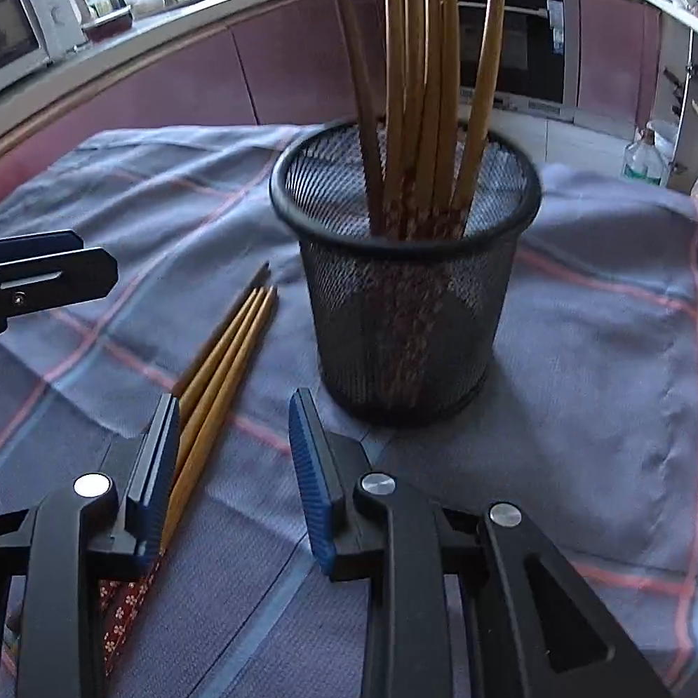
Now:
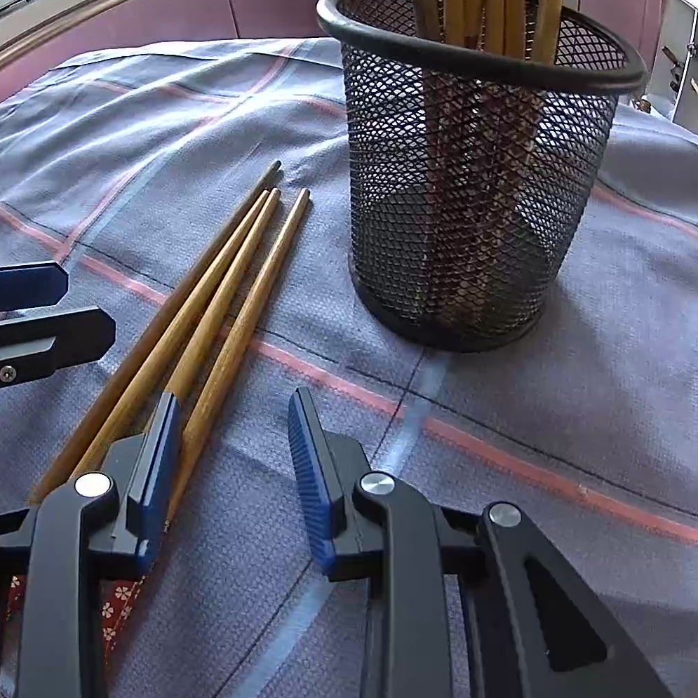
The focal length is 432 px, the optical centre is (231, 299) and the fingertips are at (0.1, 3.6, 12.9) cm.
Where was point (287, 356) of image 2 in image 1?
[263, 432]
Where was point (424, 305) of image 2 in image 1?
[367, 394]
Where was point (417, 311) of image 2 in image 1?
[363, 398]
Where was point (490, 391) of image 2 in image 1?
[426, 461]
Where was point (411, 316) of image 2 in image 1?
[359, 401]
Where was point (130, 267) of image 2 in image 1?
[145, 356]
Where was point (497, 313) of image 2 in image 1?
[432, 396]
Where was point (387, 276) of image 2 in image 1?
[338, 371]
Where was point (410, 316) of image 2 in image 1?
[358, 401]
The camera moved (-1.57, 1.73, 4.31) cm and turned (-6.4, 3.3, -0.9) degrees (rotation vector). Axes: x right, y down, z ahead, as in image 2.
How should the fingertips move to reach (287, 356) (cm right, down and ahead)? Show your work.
Match in image 1: (263, 432)
Lens distortion: small
Without the rotation = (263, 432) rotated by (6.4, -3.3, 0.9) degrees = (236, 381)
Shift in x = 236 - 287 = -51 px
Pixels from centre = 236 - 231 = 5 px
Depth = (focal length × move right - pixels from centre × move ahead) / shift = (432 × (-1.57) - 5 × 4.31) / (-51) = (-678.24 - 21.55) / (-51) = -699.79 / (-51) = 13.7 cm
Right of the camera = (x - centre x) × depth / focal length = (287 - 231) × 13.7 / 432 = 1.8 cm
Down from the camera = (y - centre y) × depth / focal length = (356 - 299) × 13.7 / 432 = 1.8 cm
From the fingertips = (right, down, depth) - fingertips = (1.8, 1.8, 13.7) - (0.1, 3.6, 12.9) = (1.7, -1.8, 0.8) cm
Between the fingers? maybe
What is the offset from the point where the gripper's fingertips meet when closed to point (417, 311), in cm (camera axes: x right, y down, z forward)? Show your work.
Match in image 1: (363, 398)
Lens distortion: small
Without the rotation = (363, 398) rotated by (6.4, -3.3, 0.9) degrees = (333, 349)
Shift in x = 333 - 417 = -84 px
Pixels from centre = 333 - 231 = 102 px
Depth = (focal length × move right - pixels from centre × move ahead) / shift = (432 × (-1.57) - 102 × 4.31) / (-84) = (-678.24 - 439.62) / (-84) = -1117.86 / (-84) = 13.3 cm
Right of the camera ≈ 6.1 cm
Down from the camera ≈ 0.4 cm
From the fingertips = (right, down, depth) - fingertips = (6.1, 0.4, 13.3) - (0.1, 3.6, 12.9) = (6.0, -3.2, 0.4) cm
Between the fingers? no
